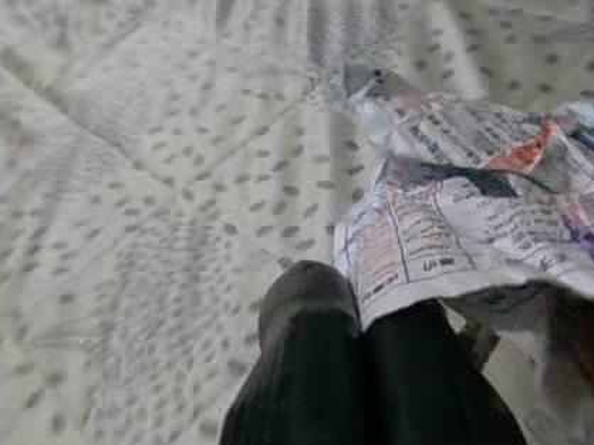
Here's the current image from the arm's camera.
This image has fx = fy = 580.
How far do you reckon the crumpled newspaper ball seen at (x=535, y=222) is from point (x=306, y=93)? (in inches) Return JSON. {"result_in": 8.7}
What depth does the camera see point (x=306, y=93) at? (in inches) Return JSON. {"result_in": 12.0}
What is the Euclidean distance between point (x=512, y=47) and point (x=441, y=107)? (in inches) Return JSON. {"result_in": 7.1}
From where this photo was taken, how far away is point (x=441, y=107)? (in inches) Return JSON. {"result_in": 5.2}
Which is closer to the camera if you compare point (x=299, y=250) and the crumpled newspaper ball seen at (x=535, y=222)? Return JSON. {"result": "crumpled newspaper ball seen at (x=535, y=222)"}
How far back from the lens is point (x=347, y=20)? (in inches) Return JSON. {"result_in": 13.6}
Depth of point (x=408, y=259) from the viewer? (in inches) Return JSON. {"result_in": 3.3}
